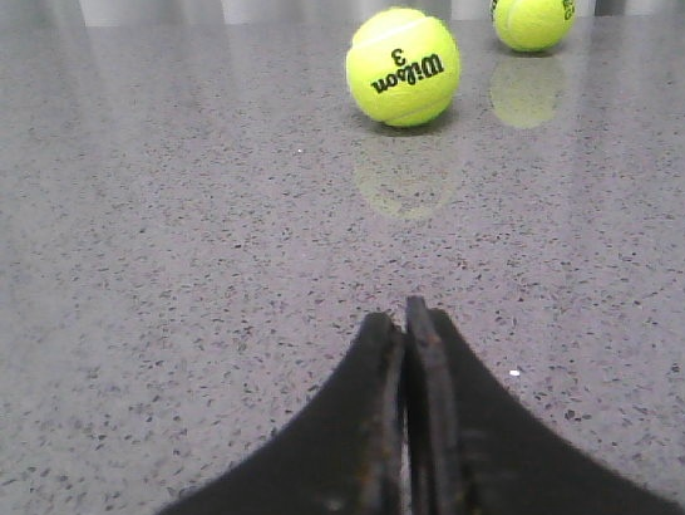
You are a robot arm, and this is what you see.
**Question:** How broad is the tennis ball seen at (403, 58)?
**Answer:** 65 mm.

